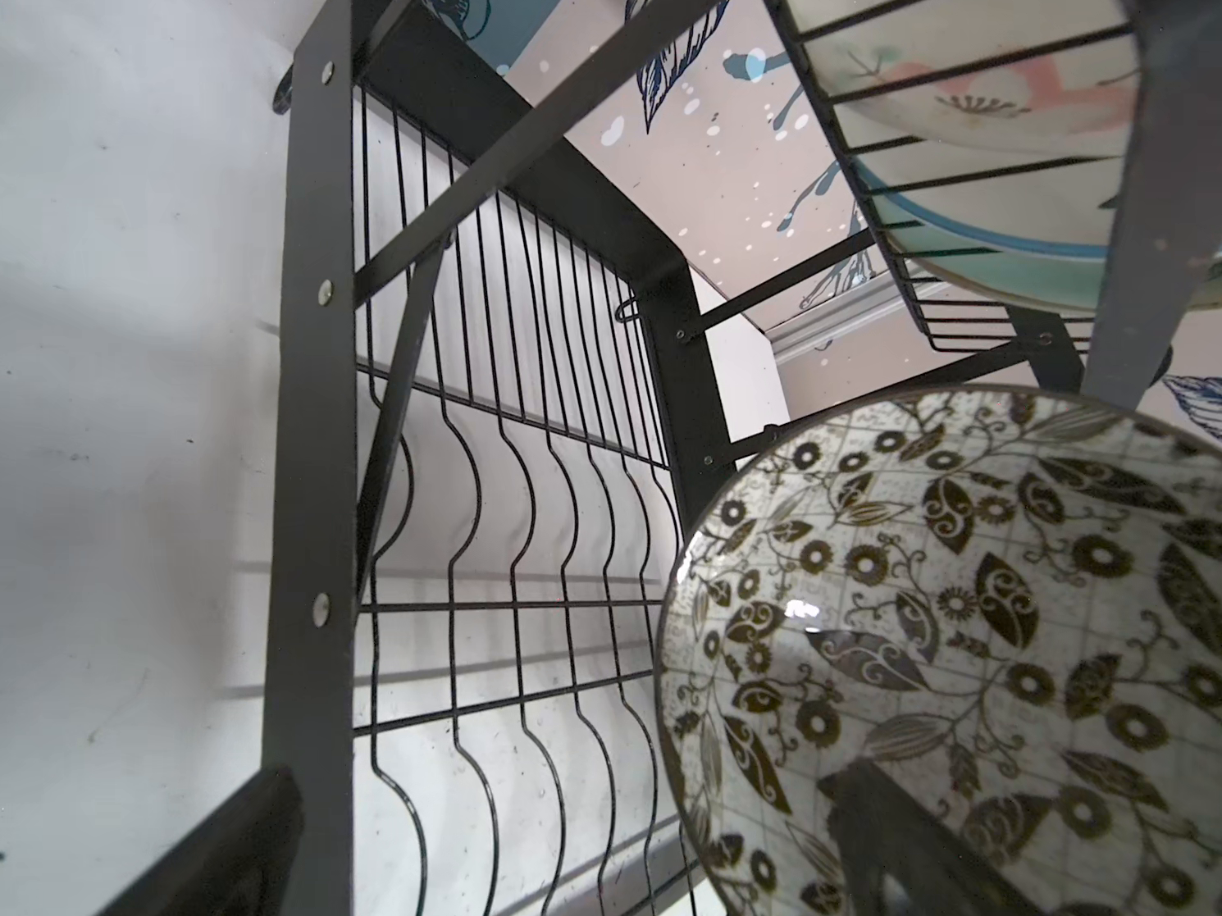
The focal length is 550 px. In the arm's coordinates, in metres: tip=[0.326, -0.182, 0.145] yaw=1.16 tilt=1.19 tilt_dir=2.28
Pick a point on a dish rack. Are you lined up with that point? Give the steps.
Dish rack: pixel (576, 369)
Spot straight below the gripper: (362, 796)
Gap right in the image: about 0.136 m
Gap up in the image: about 0.227 m
Image right, in the arm's axes = (cos(yaw), sin(yaw)) = (cos(1.16), sin(1.16)) = (0.399, 0.917)
Image up, in the arm's axes = (-sin(yaw), cos(yaw)) = (-0.917, 0.399)
Move = gap right * image right + gap up * image up = 0.136 * (0.399, 0.917) + 0.227 * (-0.917, 0.399) = (-0.154, 0.215) m
Goal = tip + move = (0.326, -0.182) + (-0.154, 0.215) = (0.172, 0.033) m
Length of the move = sqrt((-0.154)^2 + 0.215^2) = 0.264 m
Lined up (within 0.02 m)? 0.264 >= 0.02, so no
